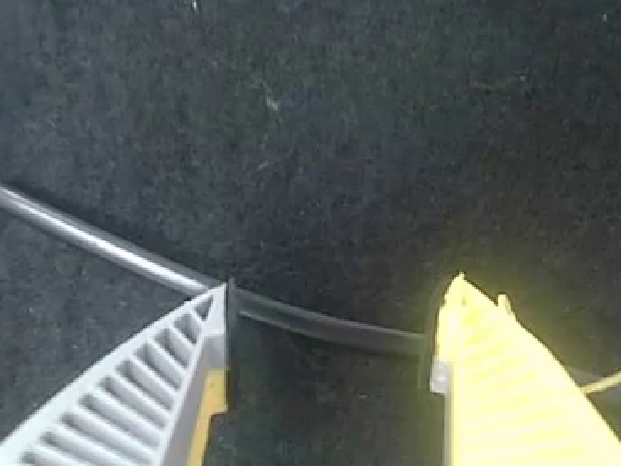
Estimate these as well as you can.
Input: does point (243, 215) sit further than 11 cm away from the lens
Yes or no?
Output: Yes
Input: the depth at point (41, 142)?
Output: 14.3 cm
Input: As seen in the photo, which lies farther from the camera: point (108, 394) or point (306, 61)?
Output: Point (306, 61)
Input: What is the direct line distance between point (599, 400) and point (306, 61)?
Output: 8.6 cm
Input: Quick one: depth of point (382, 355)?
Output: 14.7 cm
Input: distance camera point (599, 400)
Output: 15.0 cm
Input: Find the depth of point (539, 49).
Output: 14.8 cm
